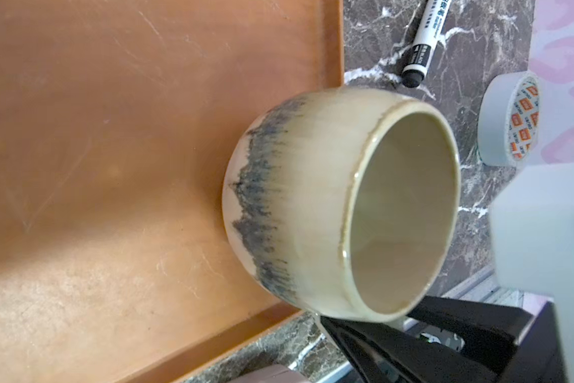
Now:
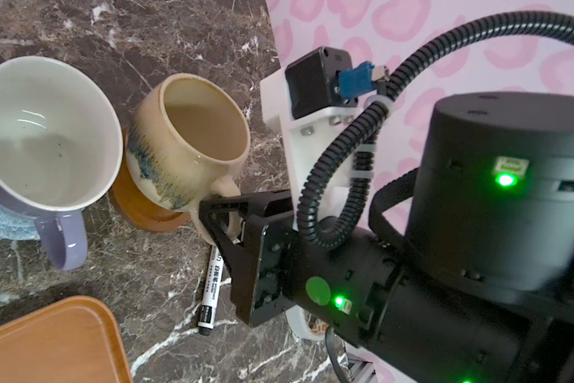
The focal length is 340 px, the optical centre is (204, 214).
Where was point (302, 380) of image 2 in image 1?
[470, 211]
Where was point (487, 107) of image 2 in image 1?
moved
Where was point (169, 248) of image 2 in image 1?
out of view
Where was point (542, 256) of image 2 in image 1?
out of view
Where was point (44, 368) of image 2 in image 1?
[253, 11]
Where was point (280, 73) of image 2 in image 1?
moved
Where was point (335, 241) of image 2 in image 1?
moved
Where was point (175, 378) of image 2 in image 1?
hidden
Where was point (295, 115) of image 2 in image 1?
moved
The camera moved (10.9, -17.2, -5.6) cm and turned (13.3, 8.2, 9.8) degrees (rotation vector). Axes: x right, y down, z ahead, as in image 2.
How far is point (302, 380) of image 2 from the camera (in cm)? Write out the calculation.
Same point in image 1: (470, 211)
Lens distortion: small, but non-square pixels can throw off triangulation
Depth ≈ 46.9 cm
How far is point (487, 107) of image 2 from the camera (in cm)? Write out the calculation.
Same point in image 1: it moved, so can't triangulate
Depth ≈ 12.0 cm
